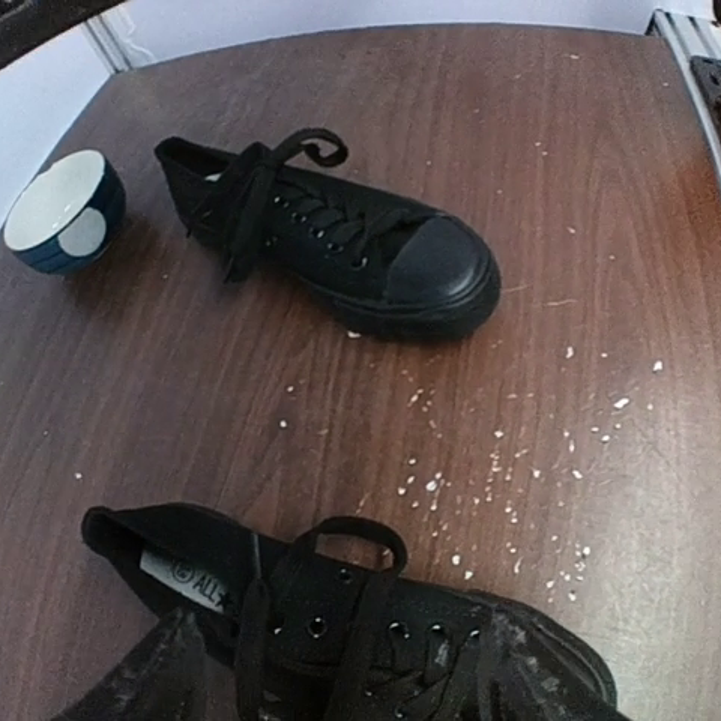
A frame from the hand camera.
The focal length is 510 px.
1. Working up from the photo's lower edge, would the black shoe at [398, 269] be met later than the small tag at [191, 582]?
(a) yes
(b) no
a
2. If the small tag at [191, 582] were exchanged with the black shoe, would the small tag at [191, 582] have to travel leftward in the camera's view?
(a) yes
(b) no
b
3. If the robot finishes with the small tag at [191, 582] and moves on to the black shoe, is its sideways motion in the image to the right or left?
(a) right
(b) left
a
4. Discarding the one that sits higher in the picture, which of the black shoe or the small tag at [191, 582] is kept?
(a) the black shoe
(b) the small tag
b
